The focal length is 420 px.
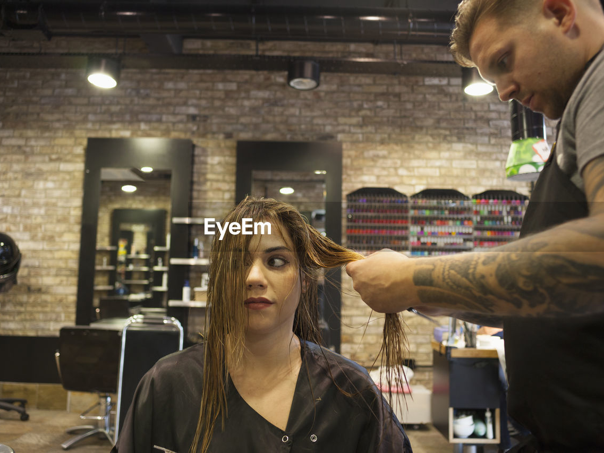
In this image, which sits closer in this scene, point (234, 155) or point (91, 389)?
point (91, 389)

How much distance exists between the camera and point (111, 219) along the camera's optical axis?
4469 millimetres

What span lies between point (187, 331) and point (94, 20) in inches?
117

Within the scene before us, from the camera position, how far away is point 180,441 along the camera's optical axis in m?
1.08

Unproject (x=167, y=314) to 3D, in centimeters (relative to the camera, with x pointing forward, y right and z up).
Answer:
(428, -139, -90)

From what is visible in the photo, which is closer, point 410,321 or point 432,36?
point 432,36

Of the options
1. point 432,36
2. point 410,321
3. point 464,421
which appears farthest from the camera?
point 410,321

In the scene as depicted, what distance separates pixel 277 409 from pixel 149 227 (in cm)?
375

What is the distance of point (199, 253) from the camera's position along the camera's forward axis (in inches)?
159

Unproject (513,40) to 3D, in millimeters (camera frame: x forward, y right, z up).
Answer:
(797, 396, 348)

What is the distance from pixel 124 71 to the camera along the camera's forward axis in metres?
4.67

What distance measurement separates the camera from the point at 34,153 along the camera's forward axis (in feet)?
15.2

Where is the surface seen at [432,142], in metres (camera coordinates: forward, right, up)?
(4.73, 1.46, 0.94)

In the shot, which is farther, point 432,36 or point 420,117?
point 420,117

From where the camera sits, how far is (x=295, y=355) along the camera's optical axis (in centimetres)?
122

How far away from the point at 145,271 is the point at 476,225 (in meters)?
4.06

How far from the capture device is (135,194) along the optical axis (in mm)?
4481

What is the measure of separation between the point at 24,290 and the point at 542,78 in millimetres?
5169

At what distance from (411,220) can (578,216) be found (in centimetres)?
148

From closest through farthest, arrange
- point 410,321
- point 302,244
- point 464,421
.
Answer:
point 302,244, point 464,421, point 410,321

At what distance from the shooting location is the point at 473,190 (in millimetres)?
4713

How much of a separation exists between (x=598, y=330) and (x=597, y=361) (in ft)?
0.17

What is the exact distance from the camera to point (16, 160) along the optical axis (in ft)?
15.1
